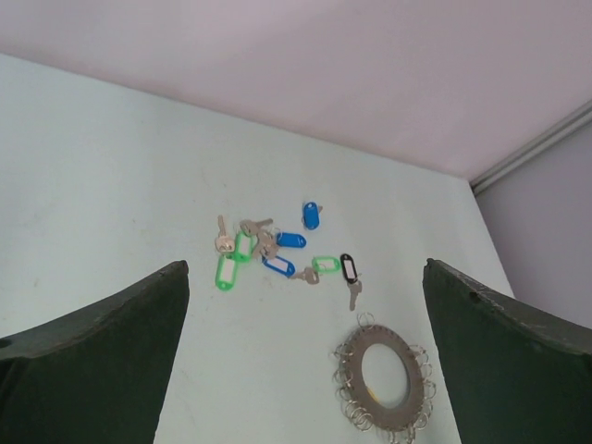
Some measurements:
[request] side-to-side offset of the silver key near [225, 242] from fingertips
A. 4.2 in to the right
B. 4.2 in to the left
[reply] B
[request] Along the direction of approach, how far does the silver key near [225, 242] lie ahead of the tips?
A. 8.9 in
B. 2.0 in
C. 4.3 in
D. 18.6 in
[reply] A
